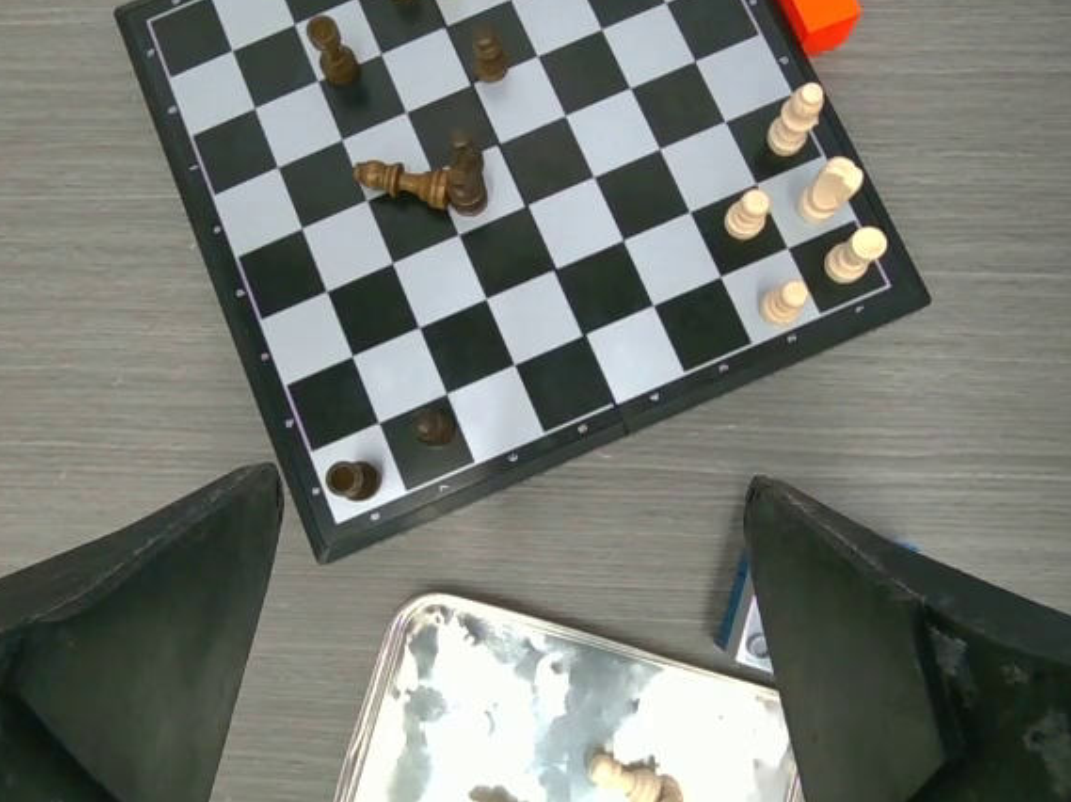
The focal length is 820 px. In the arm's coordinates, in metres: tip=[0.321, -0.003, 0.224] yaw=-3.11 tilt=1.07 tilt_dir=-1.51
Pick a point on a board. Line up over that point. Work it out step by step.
Board: pixel (554, 317)
Spot straight below the gripper: (544, 525)
Error right in the image ≈ 0.005 m
Error up in the image ≈ 0.089 m
Image right, in the arm's axes = (cos(yaw), sin(yaw)) = (cos(-3.11), sin(-3.11)) = (-1.000, -0.032)
Image up, in the arm's axes = (-sin(yaw), cos(yaw)) = (0.032, -1.000)
Move = error right · image right + error up · image up = 0.005 · (-1.000, -0.032) + 0.089 · (0.032, -1.000) = (-0.002, -0.089) m
New position = tip + move = (0.321, -0.003) + (-0.002, -0.089) = (0.319, -0.092) m
Length of the move = √((-0.002)² + (-0.089)²) = 0.089 m
Lined up before the move (within 0.02 m)? 0.089 ≥ 0.02, so no
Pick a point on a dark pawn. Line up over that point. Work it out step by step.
Dark pawn: pixel (337, 59)
Spot straight below the gripper: (544, 525)
Error right in the image ≈ -0.091 m
Error up in the image ≈ 0.204 m
Image right, in the arm's axes = (cos(yaw), sin(yaw)) = (cos(-3.11), sin(-3.11)) = (-1.000, -0.032)
Image up, in the arm's axes = (-sin(yaw), cos(yaw)) = (0.032, -1.000)
Move = error right · image right + error up · image up = -0.091 · (-1.000, -0.032) + 0.204 · (0.032, -1.000) = (0.098, -0.201) m
New position = tip + move = (0.321, -0.003) + (0.098, -0.201) = (0.419, -0.204) m
Length of the move = √(0.098² + (-0.201)²) = 0.224 m
Lined up before the move (within 0.02 m)? 0.224 ≥ 0.02, so no
